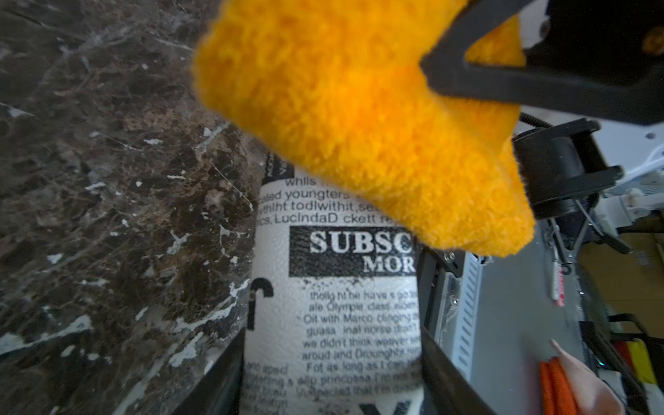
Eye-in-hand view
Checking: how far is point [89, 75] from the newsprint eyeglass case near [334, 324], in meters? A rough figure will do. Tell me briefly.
Point [89, 75] and the newsprint eyeglass case near [334, 324] sit about 0.21 meters from each other.

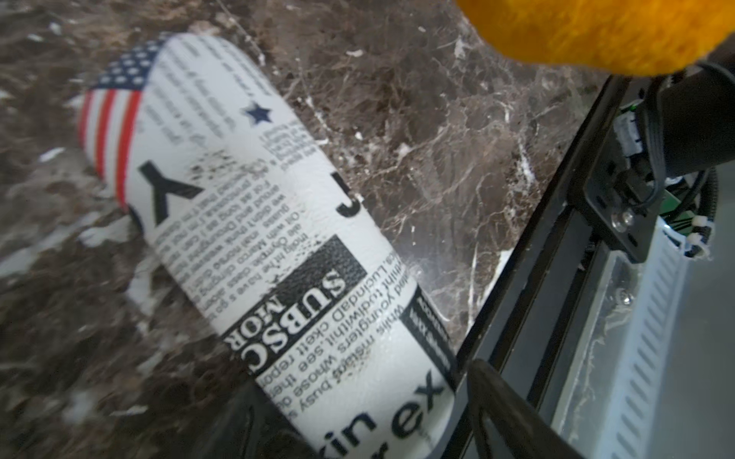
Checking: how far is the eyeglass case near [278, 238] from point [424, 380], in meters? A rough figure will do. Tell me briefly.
The eyeglass case near [278, 238] and point [424, 380] sit about 0.06 meters from each other.

